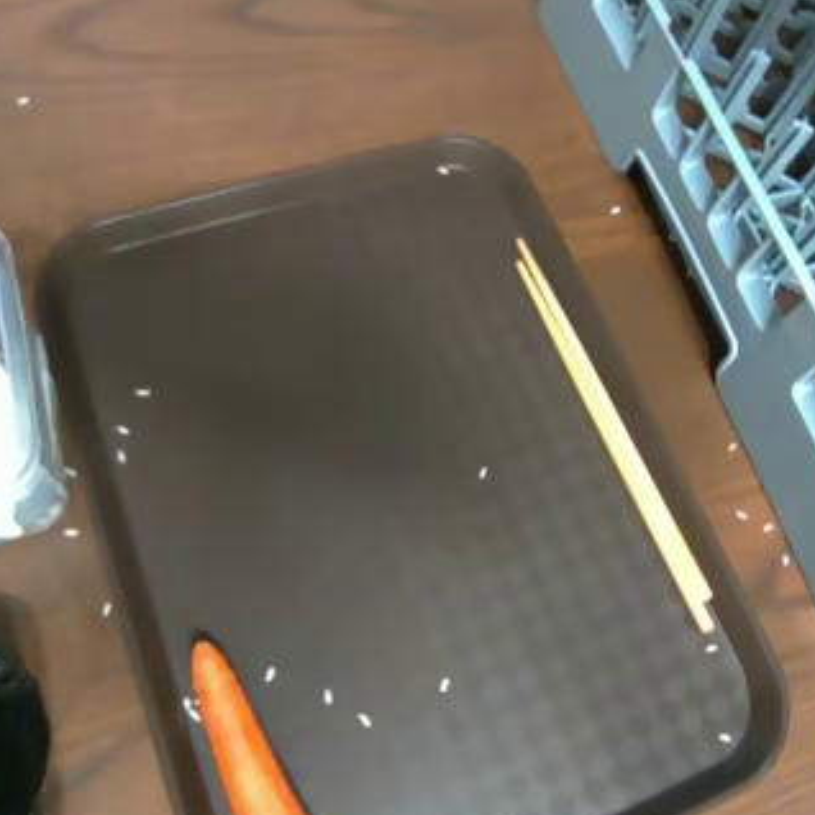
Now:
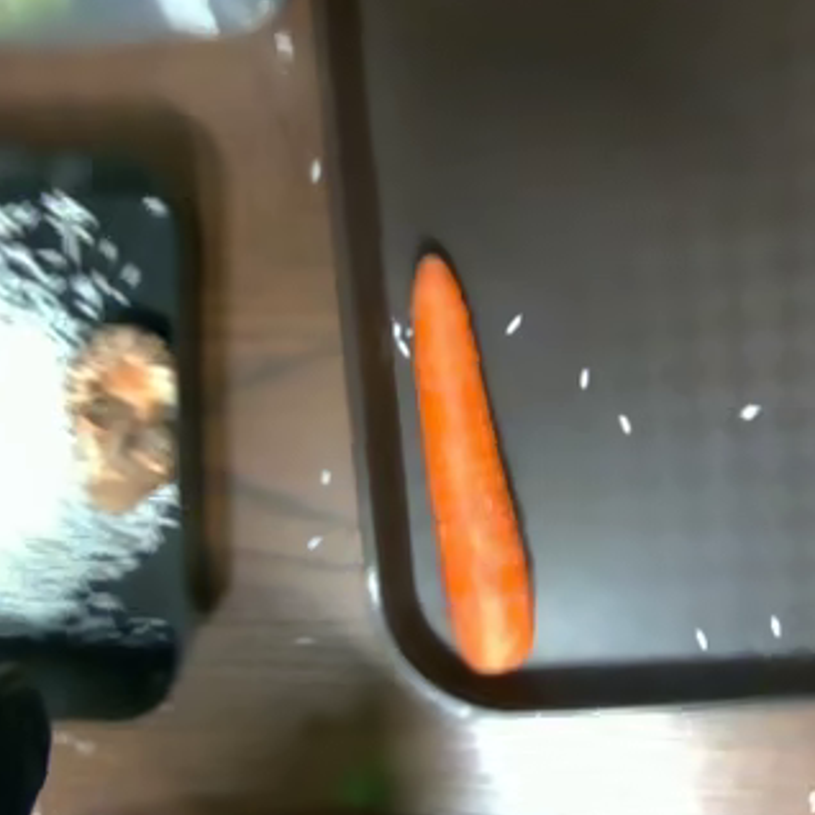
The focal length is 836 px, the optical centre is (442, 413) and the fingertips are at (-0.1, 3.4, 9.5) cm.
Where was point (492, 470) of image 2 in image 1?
[278, 780]
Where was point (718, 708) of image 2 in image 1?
out of view
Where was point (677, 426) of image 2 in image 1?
[402, 710]
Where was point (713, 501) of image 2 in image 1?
[442, 755]
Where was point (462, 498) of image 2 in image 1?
[261, 810]
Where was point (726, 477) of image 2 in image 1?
[445, 735]
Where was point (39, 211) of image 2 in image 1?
out of view
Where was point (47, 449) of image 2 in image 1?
out of view
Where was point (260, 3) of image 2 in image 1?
[51, 510]
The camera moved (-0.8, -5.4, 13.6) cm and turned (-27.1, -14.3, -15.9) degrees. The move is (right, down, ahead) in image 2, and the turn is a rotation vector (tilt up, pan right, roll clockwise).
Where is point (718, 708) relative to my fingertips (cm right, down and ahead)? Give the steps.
In image 1: out of view, so can't triangulate
Estimated depth ≈ 29.2 cm
Right of the camera = (x − centre x) × depth ÷ focal length = (718 − 442) × 29.2 ÷ 836 = 9.6 cm
Down from the camera = (y − centre y) × depth ÷ focal length = (708 − 413) × 29.2 ÷ 836 = 10.3 cm
From the fingertips = (right, down, depth) − fingertips = (9.6, 10.3, 29.2) − (-0.1, 3.4, 9.5) = (9.7, 6.9, 19.7) cm
Would the fingertips close on that exact spot? no
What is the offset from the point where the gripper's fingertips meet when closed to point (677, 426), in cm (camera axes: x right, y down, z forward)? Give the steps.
In image 1: (402, 710)
Lens distortion: small
With the camera's turn undone = (402, 710) rotated by (27.1, 14.3, 15.9) degrees = (588, 314)
Shift in y = 314 − 426 = -112 px
Pixels from centre = 314 − 413 = -99 px
Depth = (focal length × move down − pixels from centre × move ahead) ÷ shift = (836 × (-5.4) − (-99) × 13.6) ÷ (-112) = (-4514.4 − (-1346.4)) ÷ (-112) = -3168 ÷ (-112) = 28.3 cm
Right of the camera = (x − centre x) × depth ÷ focal length = (677 − 442) × 28.3 ÷ 836 = 8.0 cm
Down from the camera = (y − centre y) × depth ÷ focal length = (426 − 413) × 28.3 ÷ 836 = 0.4 cm
From the fingertips = (right, down, depth) − fingertips = (8.0, 0.4, 28.3) − (-0.1, 3.4, 9.5) = (8.1, -3.0, 18.8) cm
Would the fingertips close on that exact spot? no
